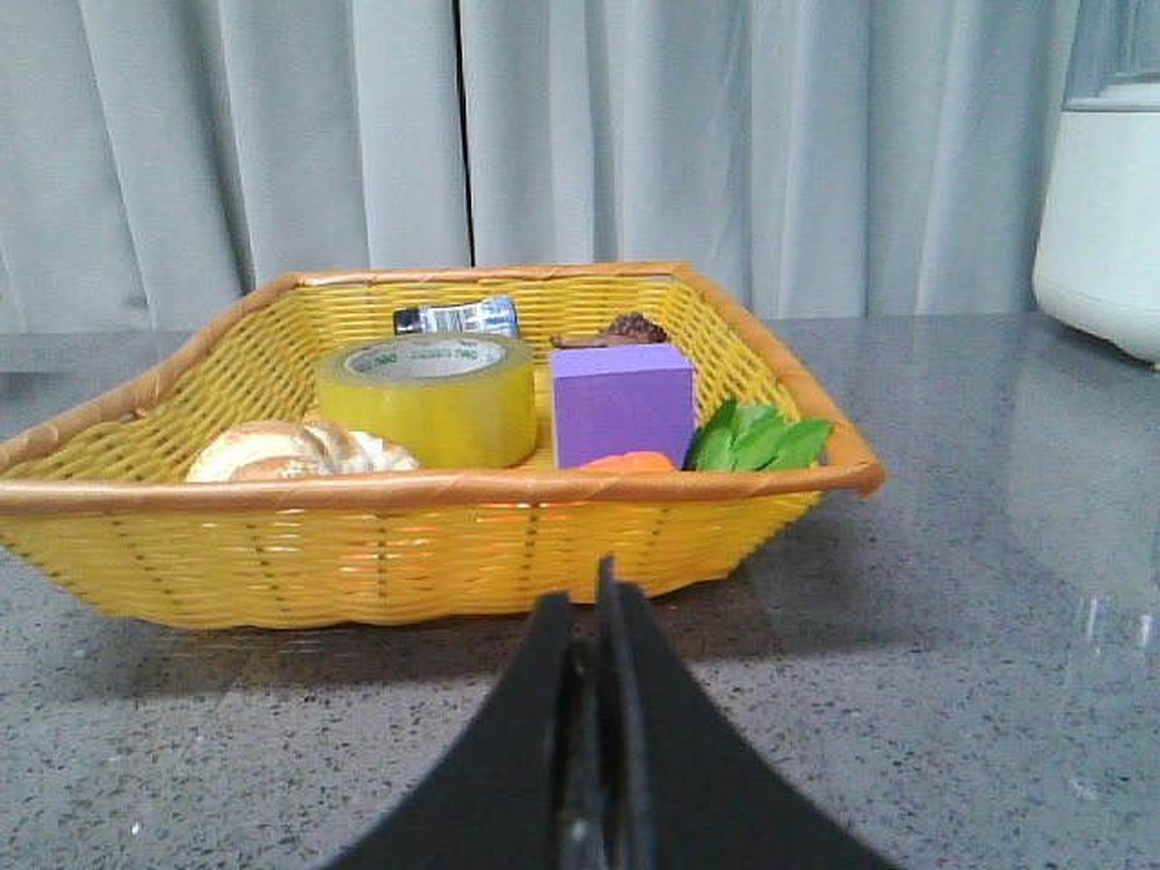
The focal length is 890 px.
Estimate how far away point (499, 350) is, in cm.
47.8
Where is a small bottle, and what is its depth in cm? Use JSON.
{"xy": [490, 316], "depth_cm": 58.1}
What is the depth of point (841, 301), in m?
0.776
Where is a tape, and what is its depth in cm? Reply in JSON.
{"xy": [444, 394], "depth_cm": 41.6}
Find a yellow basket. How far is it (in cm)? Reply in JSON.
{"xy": [412, 544], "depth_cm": 27.4}
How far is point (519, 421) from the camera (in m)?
0.449
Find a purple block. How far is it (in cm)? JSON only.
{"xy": [622, 399], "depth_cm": 37.4}
